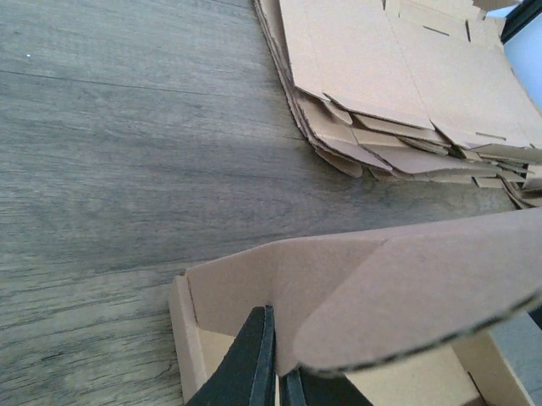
What is the true 3D distance from the spot at x=398, y=150 to the spot at x=267, y=16? Reply in plain English. Going straight from the spot at x=398, y=150 to the spot at x=267, y=16 covers 19.7 cm.
Which one is less deep in the scene, the spot at x=267, y=16 or the spot at x=269, y=176? Reply in plain English. When the spot at x=267, y=16 and the spot at x=269, y=176 are compared by distance to the camera, the closer is the spot at x=269, y=176.
What's the z-distance of the spot at x=265, y=383 from the camera? Reply in plain English. The photo places the spot at x=265, y=383 at a depth of 6.1 cm.
Compute the depth of the spot at x=360, y=17 in camera coordinates. Reply in plain English. In camera coordinates, the spot at x=360, y=17 has a depth of 40.1 cm.
